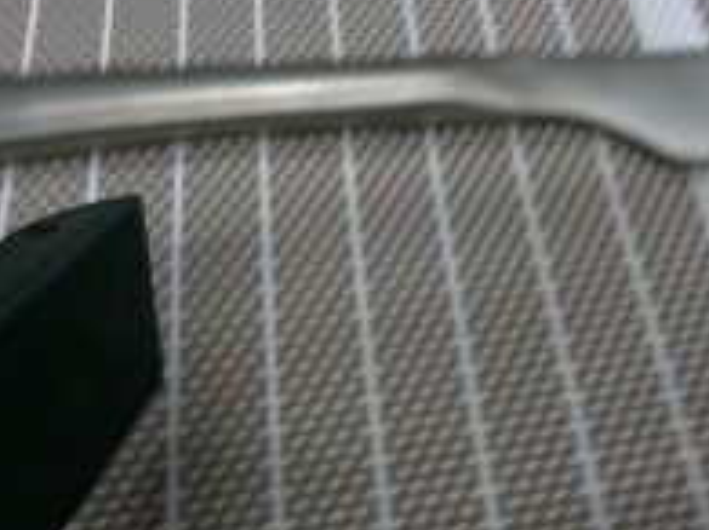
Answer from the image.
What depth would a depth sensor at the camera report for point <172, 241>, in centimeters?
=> ~11.6 cm
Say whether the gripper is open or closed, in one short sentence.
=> It can't be told for certain, as only one dark piece that may be a gripper finger is in view.
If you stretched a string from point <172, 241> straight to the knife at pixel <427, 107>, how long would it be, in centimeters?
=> ~4.1 cm
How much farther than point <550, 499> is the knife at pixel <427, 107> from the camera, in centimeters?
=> ~2.0 cm
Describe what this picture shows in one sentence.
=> A silver metal utensil, probably a knife, lies across a brownish-grey woven surface with pale stripes, and a dark, angular object, likely part of the gripper, juts in from the lower left.
